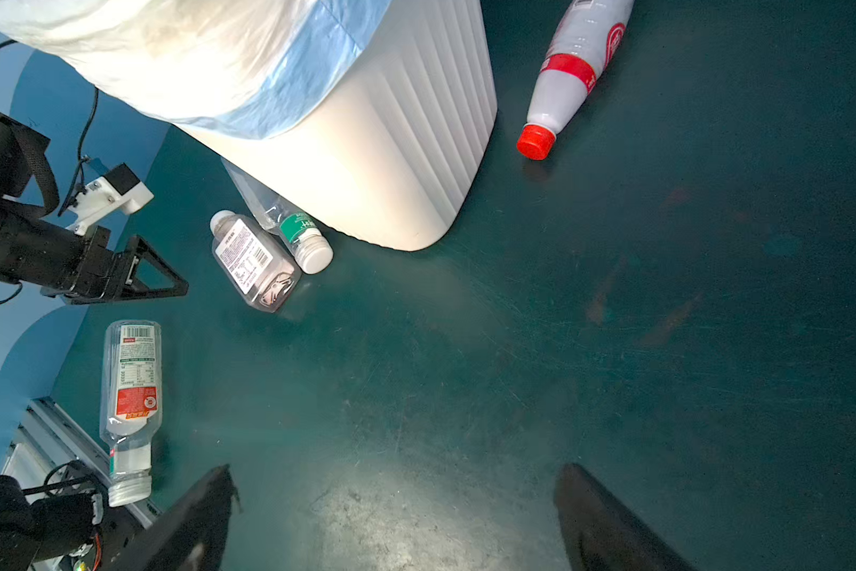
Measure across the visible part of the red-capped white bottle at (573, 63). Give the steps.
Actual span: about 4.9 cm
Edge pixels: (548, 50), (597, 77)
Span in the image = sqrt((597 - 548)^2 + (77 - 50)^2) = 56 px
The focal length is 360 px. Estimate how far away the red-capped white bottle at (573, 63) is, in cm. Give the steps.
Depth = focal length * actual span / span in the image = 360 * 4.9 / 56 = 31.5 cm
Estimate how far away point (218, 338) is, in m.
0.473
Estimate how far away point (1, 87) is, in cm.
54.7
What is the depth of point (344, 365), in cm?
37.5
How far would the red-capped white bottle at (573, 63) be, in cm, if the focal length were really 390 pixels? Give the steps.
Depth = focal length * actual span / span in the image = 390 * 4.9 / 56 = 34.1 cm
